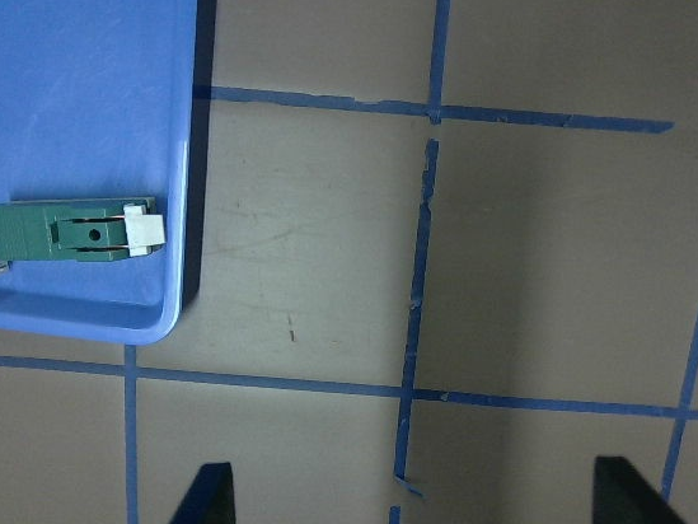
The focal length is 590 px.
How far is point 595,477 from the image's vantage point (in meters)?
0.14

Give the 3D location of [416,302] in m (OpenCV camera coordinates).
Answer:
(0.056, 0.034, 0.492)

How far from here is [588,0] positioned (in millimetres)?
433

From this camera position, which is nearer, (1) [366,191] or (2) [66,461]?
(1) [366,191]

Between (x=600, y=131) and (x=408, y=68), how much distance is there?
157 millimetres

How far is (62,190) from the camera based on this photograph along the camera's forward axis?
48.0 centimetres

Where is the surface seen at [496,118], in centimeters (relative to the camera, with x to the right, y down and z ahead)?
(11.5, -11.1, 45.5)

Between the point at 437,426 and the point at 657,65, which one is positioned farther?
the point at 437,426

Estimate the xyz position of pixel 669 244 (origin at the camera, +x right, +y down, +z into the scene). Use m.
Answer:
(0.260, -0.014, 0.473)

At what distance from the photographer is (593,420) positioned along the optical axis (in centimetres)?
51.0

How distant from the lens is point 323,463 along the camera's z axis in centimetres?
52.9

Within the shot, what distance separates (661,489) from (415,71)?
425 millimetres

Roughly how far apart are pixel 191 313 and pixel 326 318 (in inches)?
4.48

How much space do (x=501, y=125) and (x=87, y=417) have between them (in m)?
0.43

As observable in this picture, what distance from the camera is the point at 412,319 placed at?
49.5cm

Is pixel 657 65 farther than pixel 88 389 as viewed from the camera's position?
No

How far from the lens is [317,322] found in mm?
499

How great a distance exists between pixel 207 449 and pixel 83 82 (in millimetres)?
324

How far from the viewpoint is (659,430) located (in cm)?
51.0

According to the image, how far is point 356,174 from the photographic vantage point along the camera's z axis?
1.540ft

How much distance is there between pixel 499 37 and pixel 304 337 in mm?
285
